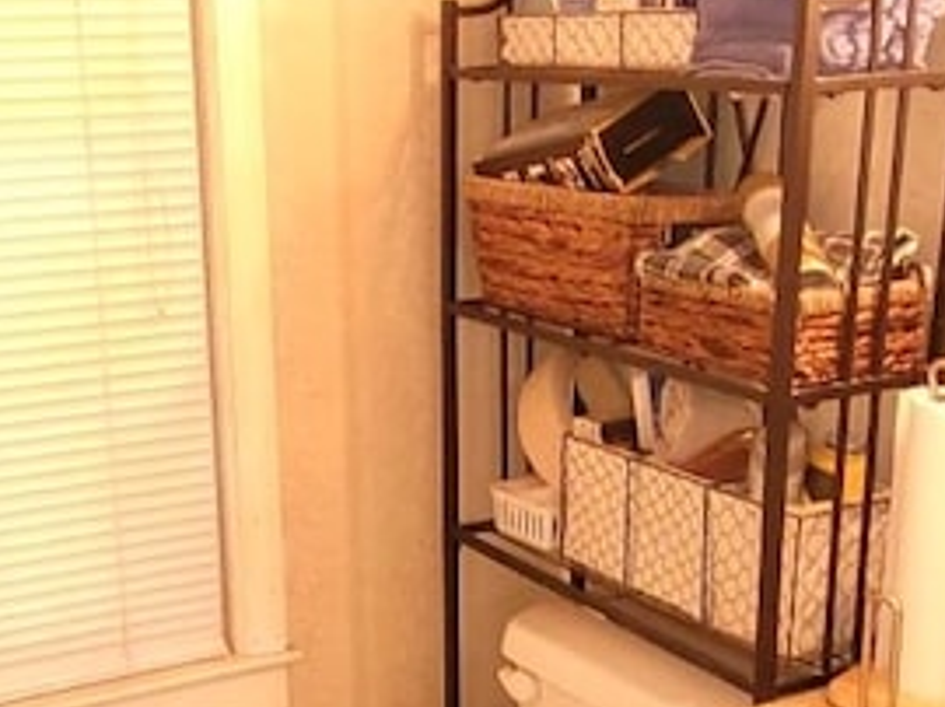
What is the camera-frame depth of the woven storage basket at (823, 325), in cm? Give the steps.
Opposite edges: (636, 319), (928, 330)
Physical size across the view ≈ 28.5 cm
Size in pixels = √((928 − 636)² + (330 − 319)²) = 292 px
Focal length ≈ 1680 px
Distance = focal length × physical size / size in pixels = 1680 × 28.5 / 292 = 164.0 cm
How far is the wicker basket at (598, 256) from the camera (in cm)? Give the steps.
Opposite edges: (463, 192), (704, 220)
Physical size across the view ≈ 27.1 cm
Size in pixels = √((704 − 463)² + (220 − 192)²) = 243 px
Distance = focal length × physical size / size in pixels = 1680 × 27.1 / 243 = 187.4 cm
